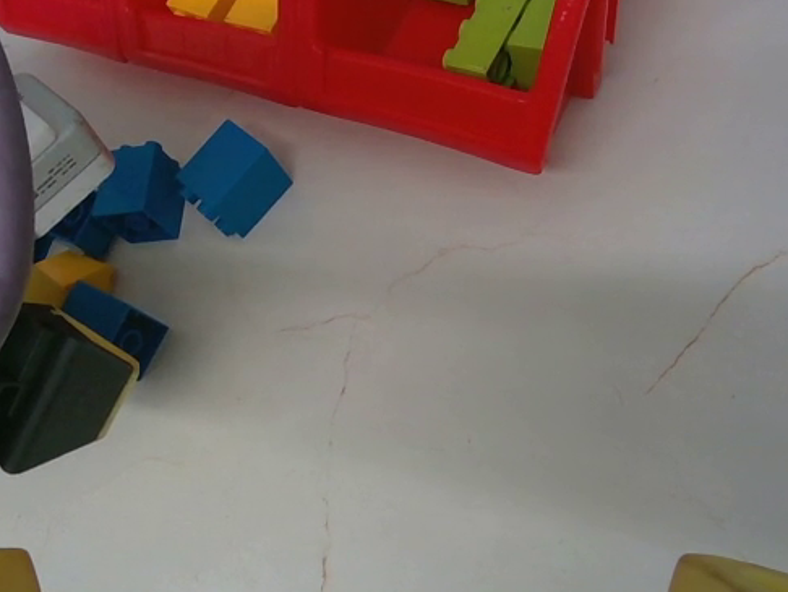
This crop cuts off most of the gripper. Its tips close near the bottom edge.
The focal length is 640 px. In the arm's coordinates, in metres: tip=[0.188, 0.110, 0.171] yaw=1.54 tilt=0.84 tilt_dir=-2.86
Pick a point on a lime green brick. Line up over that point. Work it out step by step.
Lime green brick: at (479, 55)
Where the gripper would land: (487, 573)
Gap right in the picture ≈ 0.014 m
Gap up in the picture ≈ 0.206 m
Picture right, in the arm's axes = (cos(yaw), sin(yaw)) = (cos(1.54), sin(1.54)) = (0.031, 1.000)
Picture up, in the arm's axes = (-sin(yaw), cos(yaw)) = (-1.000, 0.031)
Move = gap right × picture right + gap up × picture up = 0.014 × (0.031, 1.000) + 0.206 × (-1.000, 0.031) = (-0.206, 0.020) m
Goal = tip + move = (0.188, 0.110) + (-0.206, 0.020) = (-0.018, 0.130) m
Distance to move = √((-0.206)² + 0.020²) = 0.207 m
Lined up to begin with (within 0.02 m)? 0.207 ≥ 0.02, so no
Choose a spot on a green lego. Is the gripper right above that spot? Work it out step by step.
Green lego: at (526, 46)
Where the gripper would land: (487, 573)
Gap right in the picture ≈ 0.033 m
Gap up in the picture ≈ 0.205 m
Picture right, in the arm's axes = (cos(yaw), sin(yaw)) = (cos(1.54), sin(1.54)) = (0.031, 1.000)
Picture up, in the arm's axes = (-sin(yaw), cos(yaw)) = (-1.000, 0.031)
Move = gap right × picture right + gap up × picture up = 0.033 × (0.031, 1.000) + 0.205 × (-1.000, 0.031) = (-0.204, 0.039) m
Goal = tip + move = (0.188, 0.110) + (-0.204, 0.039) = (-0.016, 0.149) m
Distance to move = √((-0.204)² + 0.039²) = 0.208 m
Lined up (within 0.02 m)? 0.208 ≥ 0.02, so no
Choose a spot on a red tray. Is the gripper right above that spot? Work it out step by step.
Red tray: at (373, 72)
Where the gripper would land: (487, 573)
Gap right in the picture ≈ -0.030 m
Gap up in the picture ≈ 0.201 m
Picture right, in the arm's axes = (cos(yaw), sin(yaw)) = (cos(1.54), sin(1.54)) = (0.031, 1.000)
Picture up, in the arm's axes = (-sin(yaw), cos(yaw)) = (-1.000, 0.031)
Move = gap right × picture right + gap up × picture up = -0.030 × (0.031, 1.000) + 0.201 × (-1.000, 0.031) = (-0.202, -0.024) m
Goal = tip + move = (0.188, 0.110) + (-0.202, -0.024) = (-0.014, 0.086) m
Distance to move = √((-0.202)² + (-0.024)²) = 0.203 m
Lined up (within 0.02 m)? 0.203 ≥ 0.02, so no
